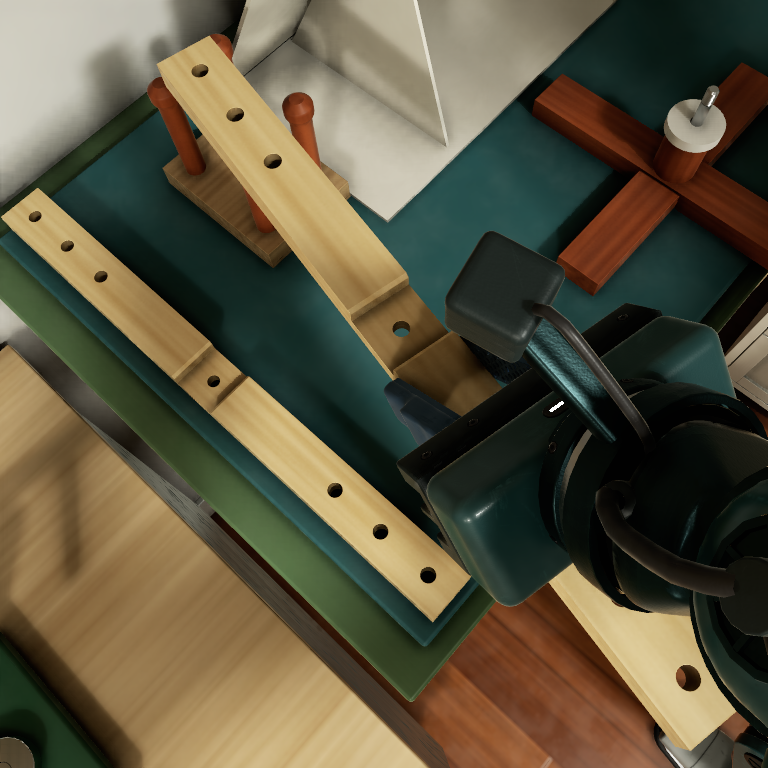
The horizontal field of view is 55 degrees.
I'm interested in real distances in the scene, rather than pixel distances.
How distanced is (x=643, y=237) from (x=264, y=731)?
0.469m

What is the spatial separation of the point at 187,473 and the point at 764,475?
0.415 metres

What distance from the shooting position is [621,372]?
245mm

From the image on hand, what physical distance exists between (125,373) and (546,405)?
15.19 inches

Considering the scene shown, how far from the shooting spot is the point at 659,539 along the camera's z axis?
18.8cm

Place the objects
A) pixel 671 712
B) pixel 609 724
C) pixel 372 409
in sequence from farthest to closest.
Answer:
1. pixel 609 724
2. pixel 372 409
3. pixel 671 712

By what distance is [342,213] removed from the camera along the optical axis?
0.386 m

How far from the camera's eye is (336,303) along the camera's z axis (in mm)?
380

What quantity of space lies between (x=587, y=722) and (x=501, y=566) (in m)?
1.190

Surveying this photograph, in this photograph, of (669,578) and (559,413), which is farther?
(559,413)

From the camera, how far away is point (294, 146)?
0.403 meters

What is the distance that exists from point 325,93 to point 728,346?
3.856ft

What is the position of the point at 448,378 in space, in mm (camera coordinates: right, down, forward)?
(31, -3, 350)

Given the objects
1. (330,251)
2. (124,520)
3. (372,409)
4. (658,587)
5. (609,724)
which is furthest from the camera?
(609,724)

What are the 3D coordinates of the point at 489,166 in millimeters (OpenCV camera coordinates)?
(84, -173, 586)

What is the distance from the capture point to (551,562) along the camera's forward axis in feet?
0.793

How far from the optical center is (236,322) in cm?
54.4

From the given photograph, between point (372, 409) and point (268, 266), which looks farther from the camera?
point (268, 266)

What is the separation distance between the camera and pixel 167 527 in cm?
62.3

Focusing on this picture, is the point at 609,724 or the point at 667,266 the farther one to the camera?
the point at 609,724

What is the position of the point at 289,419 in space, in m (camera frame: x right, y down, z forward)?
(-0.064, 0.024, 0.495)

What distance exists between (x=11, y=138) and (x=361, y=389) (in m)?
0.342

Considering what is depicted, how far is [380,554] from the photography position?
1.507ft
